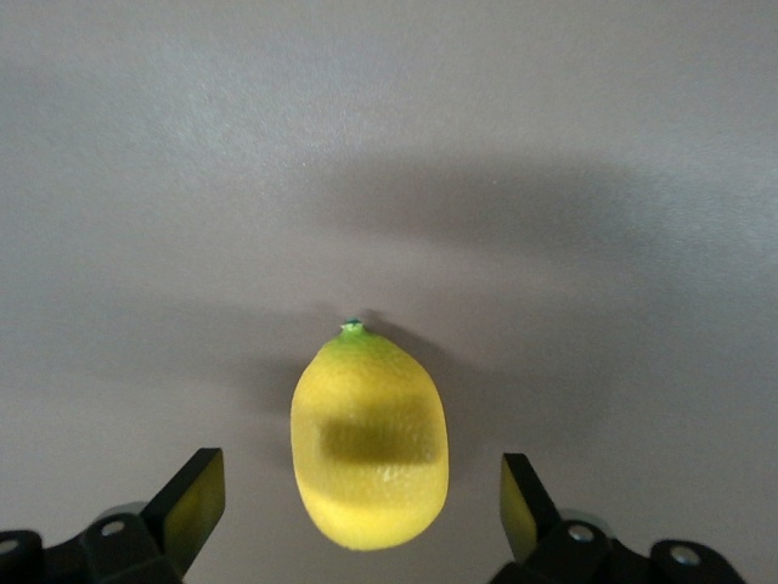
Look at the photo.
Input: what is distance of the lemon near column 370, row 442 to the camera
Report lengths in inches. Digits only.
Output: 6.4
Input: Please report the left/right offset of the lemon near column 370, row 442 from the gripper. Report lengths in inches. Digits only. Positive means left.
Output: -0.1
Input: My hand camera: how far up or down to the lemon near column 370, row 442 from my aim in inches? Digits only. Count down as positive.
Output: -0.5
